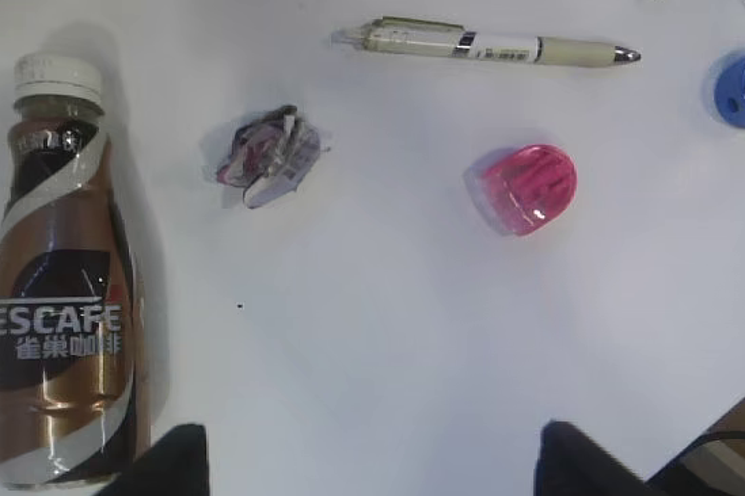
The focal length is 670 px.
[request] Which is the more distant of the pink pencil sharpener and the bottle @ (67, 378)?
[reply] the pink pencil sharpener
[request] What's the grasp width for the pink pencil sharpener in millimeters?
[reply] roughly 48 millimeters
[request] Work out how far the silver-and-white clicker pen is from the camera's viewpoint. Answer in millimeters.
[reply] roughly 312 millimeters
